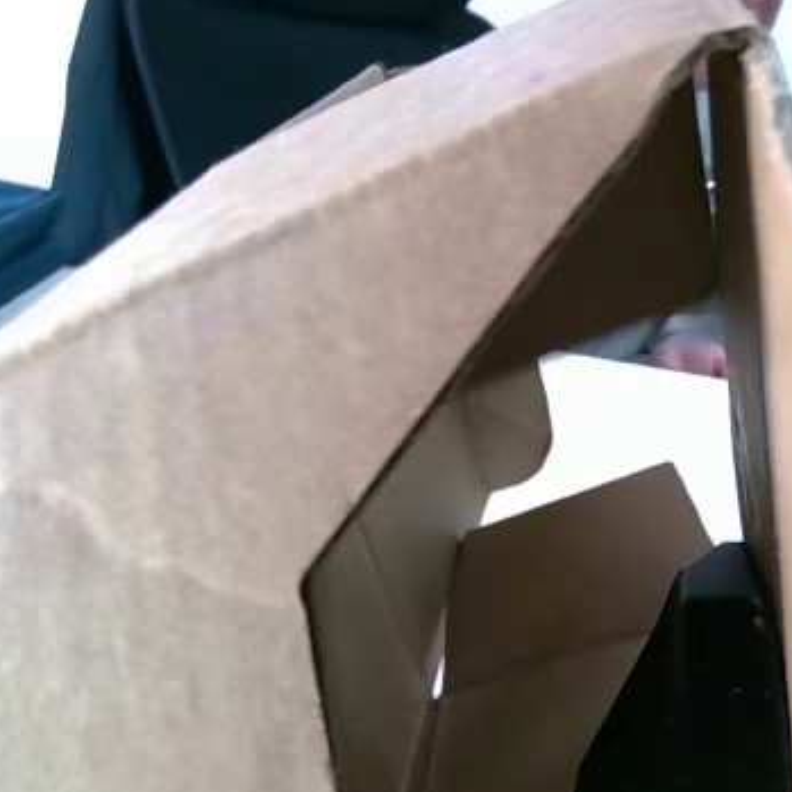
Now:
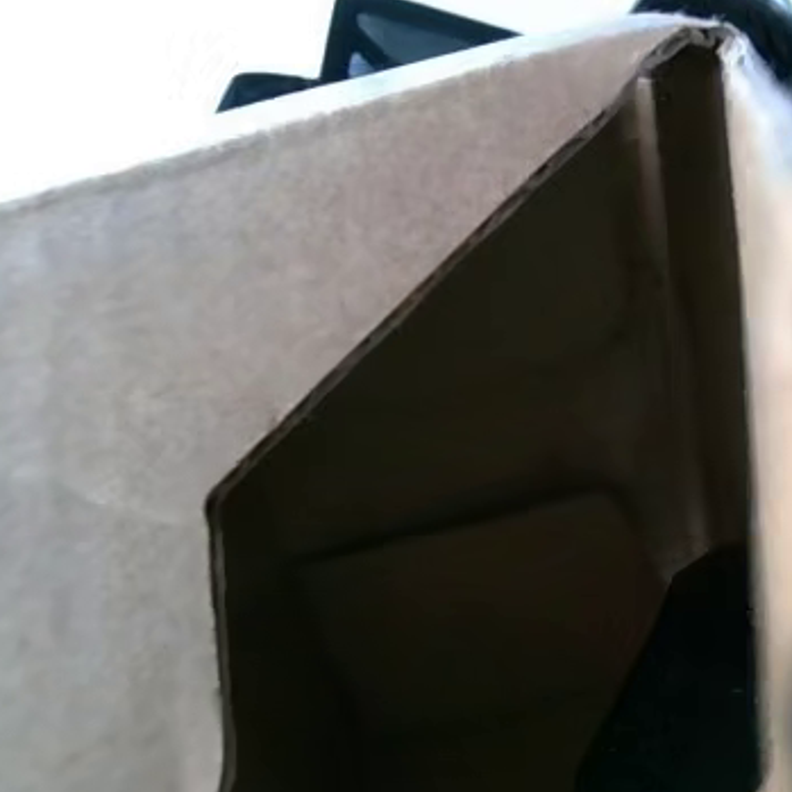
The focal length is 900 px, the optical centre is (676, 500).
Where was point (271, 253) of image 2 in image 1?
moved
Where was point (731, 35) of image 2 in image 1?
on the gripper
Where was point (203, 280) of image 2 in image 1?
moved
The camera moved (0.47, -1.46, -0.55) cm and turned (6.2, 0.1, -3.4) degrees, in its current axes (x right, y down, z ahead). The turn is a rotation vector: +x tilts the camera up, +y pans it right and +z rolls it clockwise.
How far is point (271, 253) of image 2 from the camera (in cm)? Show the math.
In image 1: it moved, so can't triangulate
Depth ≈ 5.5 cm
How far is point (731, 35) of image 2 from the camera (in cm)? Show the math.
In image 1: it moves with the camera, so can't triangulate
Depth ≈ 7.0 cm
